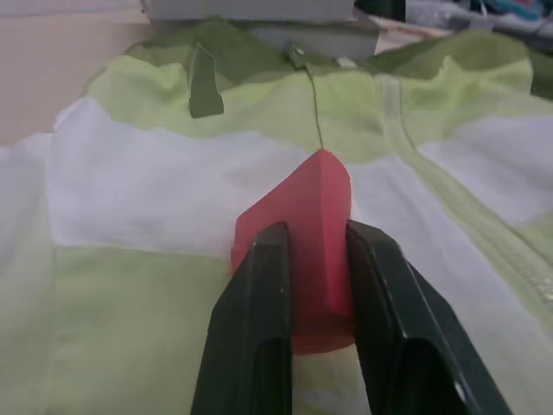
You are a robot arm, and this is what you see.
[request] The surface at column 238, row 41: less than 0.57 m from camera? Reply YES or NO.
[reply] YES.
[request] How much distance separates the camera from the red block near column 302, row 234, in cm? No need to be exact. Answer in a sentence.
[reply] Relative to the camera, the red block near column 302, row 234 sits at a depth of 9 cm.
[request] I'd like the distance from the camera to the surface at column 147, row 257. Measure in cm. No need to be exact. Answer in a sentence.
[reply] From the lens, the surface at column 147, row 257 is about 12 cm away.
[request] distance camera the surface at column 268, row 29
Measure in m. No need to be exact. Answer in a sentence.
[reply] Measured from the camera, the surface at column 268, row 29 is 0.36 m away.
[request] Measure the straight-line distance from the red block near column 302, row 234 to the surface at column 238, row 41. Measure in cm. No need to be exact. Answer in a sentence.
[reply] The actual distance between the red block near column 302, row 234 and the surface at column 238, row 41 is close to 28 cm.
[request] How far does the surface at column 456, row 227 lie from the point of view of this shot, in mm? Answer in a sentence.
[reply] The range from the camera to the surface at column 456, row 227 is 148 mm.
